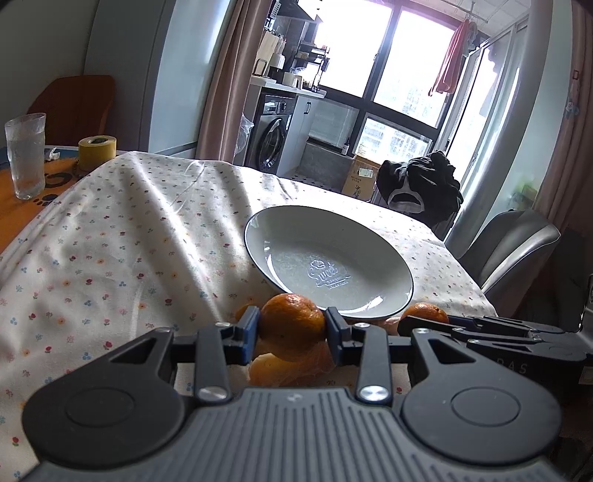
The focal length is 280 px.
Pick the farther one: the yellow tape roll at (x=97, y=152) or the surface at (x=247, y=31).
surface at (x=247, y=31)

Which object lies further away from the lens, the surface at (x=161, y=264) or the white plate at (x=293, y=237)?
white plate at (x=293, y=237)

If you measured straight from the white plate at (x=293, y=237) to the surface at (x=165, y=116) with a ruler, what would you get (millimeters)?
854

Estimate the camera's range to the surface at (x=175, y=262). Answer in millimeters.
264

